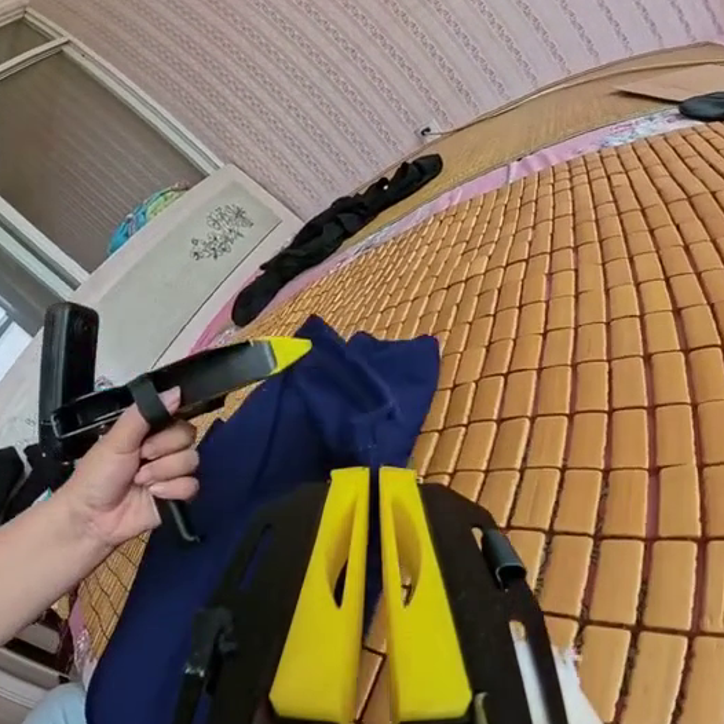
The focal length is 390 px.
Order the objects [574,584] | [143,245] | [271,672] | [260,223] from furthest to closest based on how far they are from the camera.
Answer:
[260,223] → [143,245] → [574,584] → [271,672]

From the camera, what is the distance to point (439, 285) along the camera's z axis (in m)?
0.415

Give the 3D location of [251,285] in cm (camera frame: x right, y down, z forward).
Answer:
(-32.0, -23.2, 112.6)

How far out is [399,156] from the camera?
1.507 meters

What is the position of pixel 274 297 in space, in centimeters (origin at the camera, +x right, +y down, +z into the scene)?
(-23.3, -17.8, 104.8)

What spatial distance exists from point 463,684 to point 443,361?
272mm

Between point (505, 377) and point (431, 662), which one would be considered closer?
point (431, 662)

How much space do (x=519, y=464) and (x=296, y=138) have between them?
5.818 feet

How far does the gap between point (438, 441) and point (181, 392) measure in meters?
0.167

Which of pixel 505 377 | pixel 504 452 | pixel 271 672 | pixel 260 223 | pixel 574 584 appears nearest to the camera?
pixel 271 672

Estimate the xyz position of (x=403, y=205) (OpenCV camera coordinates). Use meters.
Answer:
(0.088, -0.348, 0.842)

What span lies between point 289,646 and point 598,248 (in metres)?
0.346

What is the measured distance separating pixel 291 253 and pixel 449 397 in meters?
0.850

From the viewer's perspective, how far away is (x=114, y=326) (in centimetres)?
122.1

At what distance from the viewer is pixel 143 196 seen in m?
1.667

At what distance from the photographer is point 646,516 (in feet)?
0.417

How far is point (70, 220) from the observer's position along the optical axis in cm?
146.0

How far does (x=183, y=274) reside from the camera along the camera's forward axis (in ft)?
4.713

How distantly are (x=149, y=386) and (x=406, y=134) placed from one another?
1541mm

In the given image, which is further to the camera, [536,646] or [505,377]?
[505,377]

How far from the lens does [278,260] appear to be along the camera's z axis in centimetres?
105.0

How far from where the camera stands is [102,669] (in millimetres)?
314
